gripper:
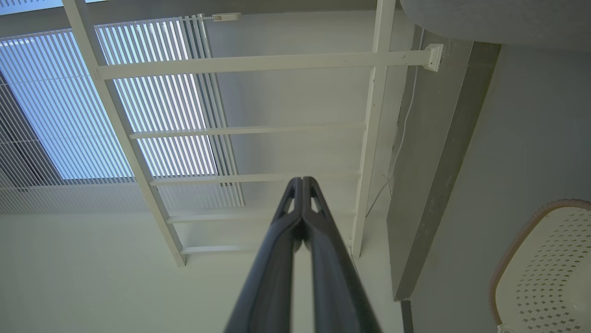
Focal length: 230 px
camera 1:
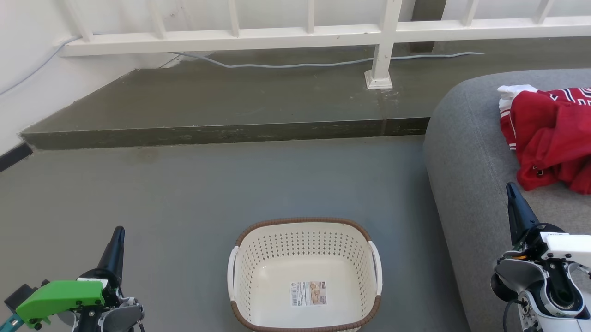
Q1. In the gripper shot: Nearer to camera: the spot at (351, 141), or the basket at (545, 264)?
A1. The basket at (545, 264)

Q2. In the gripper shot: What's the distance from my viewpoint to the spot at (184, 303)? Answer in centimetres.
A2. Roughly 102.1 cm

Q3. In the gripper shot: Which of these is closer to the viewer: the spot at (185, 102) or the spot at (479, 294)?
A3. The spot at (479, 294)

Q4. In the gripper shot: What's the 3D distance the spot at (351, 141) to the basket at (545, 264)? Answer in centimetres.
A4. Roughly 77.9 cm

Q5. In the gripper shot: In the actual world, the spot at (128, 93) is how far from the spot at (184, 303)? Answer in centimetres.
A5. Roughly 93.1 cm

